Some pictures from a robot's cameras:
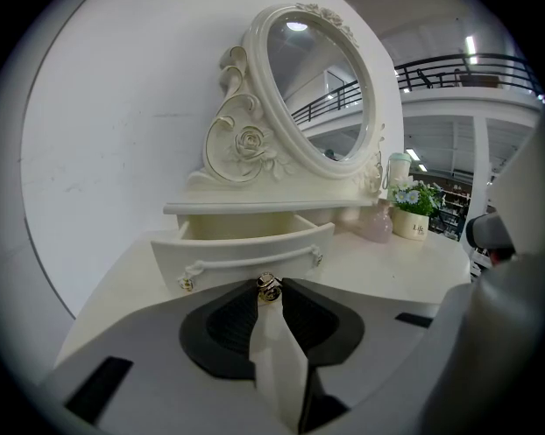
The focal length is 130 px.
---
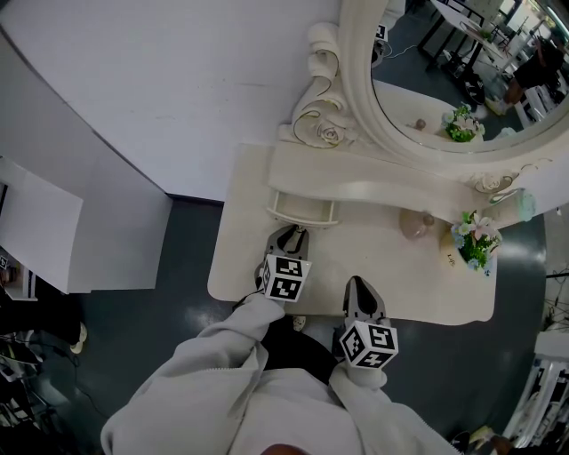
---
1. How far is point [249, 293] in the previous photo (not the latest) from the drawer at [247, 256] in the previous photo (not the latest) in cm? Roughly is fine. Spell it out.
three centimetres
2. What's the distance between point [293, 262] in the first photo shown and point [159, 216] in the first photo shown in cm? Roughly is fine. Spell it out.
twenty-nine centimetres
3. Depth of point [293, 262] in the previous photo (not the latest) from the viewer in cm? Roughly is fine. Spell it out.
twelve centimetres
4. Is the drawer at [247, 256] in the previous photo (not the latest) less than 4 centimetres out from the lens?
nope
